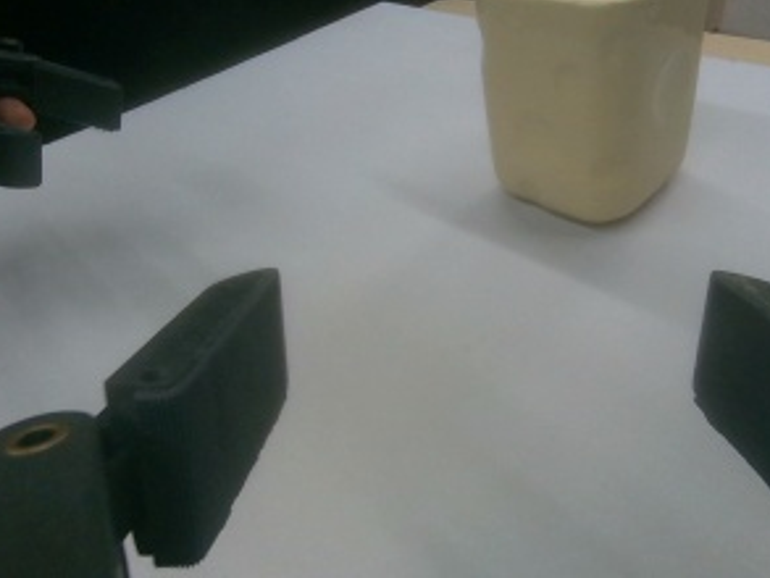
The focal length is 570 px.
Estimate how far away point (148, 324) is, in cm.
28.0
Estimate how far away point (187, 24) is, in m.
0.685
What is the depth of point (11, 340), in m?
0.285
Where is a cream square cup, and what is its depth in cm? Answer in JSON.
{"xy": [592, 51], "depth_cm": 22.7}
